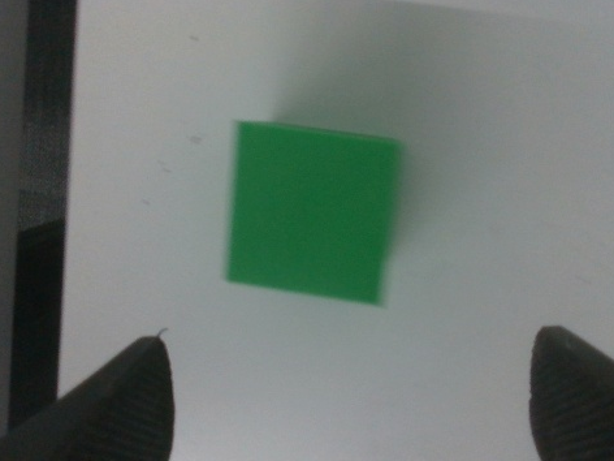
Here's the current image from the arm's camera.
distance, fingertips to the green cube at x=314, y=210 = 7cm
